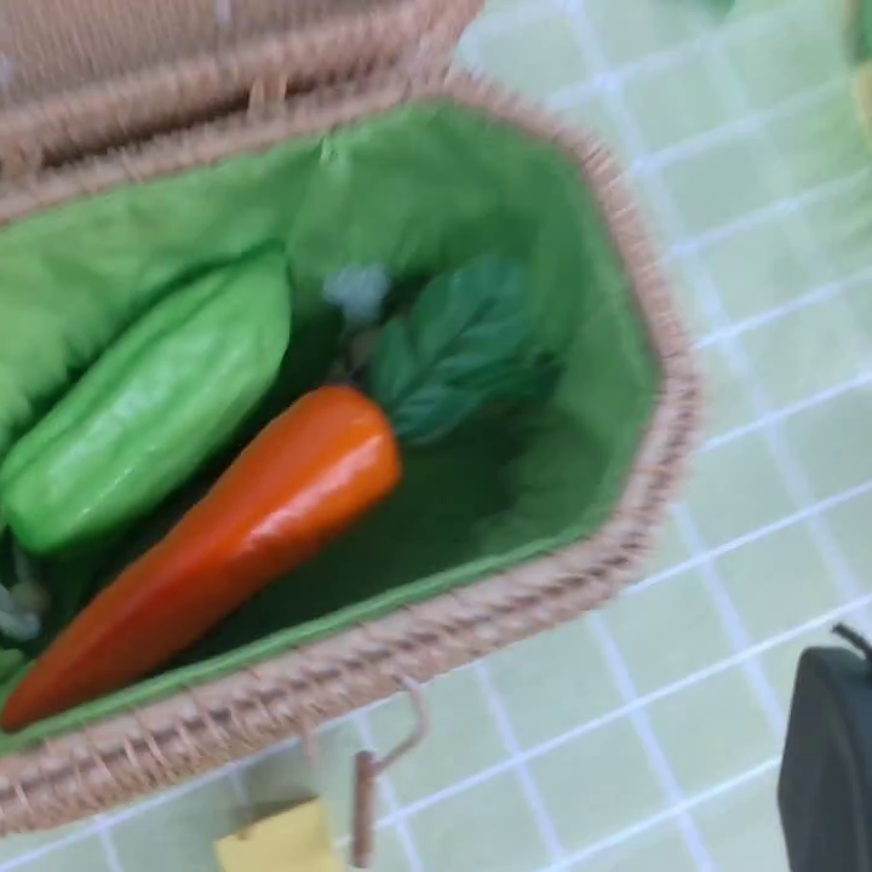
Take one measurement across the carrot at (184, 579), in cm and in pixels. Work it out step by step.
True size ≈ 14.3 cm
Edge pixels: (7, 729), (383, 413)
Size in pixels = √((383 - 7)² + (729 - 413)²) = 491 px
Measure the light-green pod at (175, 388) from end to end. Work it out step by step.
True size ≈ 12.5 cm
Edge pixels: (18, 546), (288, 275)
Size in pixels = √((288 - 18)² + (546 - 275)²) = 383 px
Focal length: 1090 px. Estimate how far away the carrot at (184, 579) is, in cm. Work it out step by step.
Depth = focal length · true size / size in pixels = 1090 · 14.3 / 491 = 31.7 cm
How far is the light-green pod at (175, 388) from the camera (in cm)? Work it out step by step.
Depth = focal length · true size / size in pixels = 1090 · 12.5 / 383 = 35.6 cm
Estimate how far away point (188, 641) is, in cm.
34.0
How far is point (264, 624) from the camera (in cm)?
38.9
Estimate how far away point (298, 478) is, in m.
0.339
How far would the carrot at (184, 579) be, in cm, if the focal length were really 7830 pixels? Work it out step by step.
Depth = focal length · true size / size in pixels = 7830 · 14.3 / 491 = 228.0 cm
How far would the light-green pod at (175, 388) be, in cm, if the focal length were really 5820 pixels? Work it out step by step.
Depth = focal length · true size / size in pixels = 5820 · 12.5 / 383 = 189.9 cm
